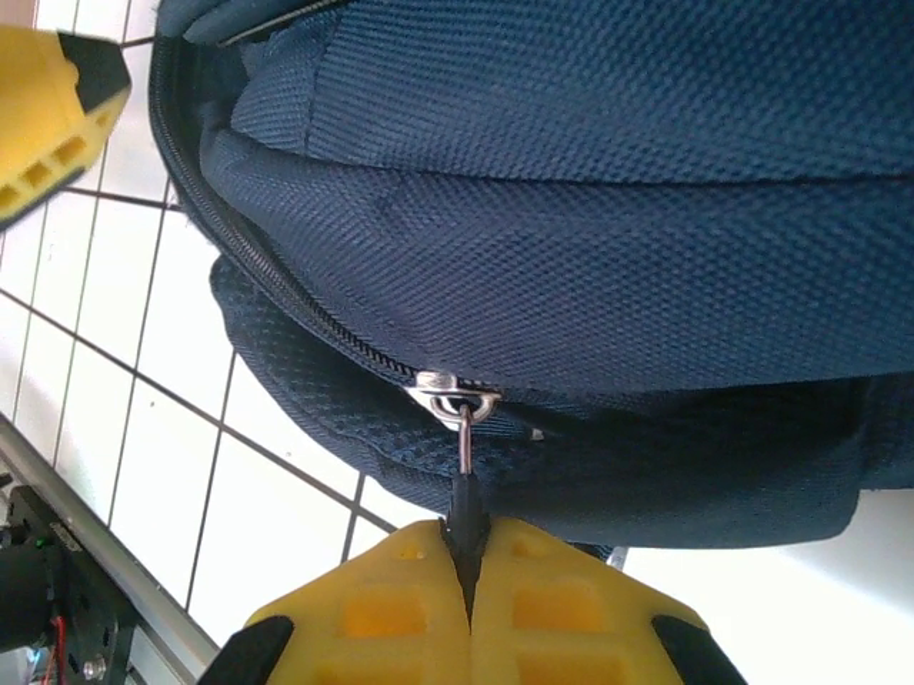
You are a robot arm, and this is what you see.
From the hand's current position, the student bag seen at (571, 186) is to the right.
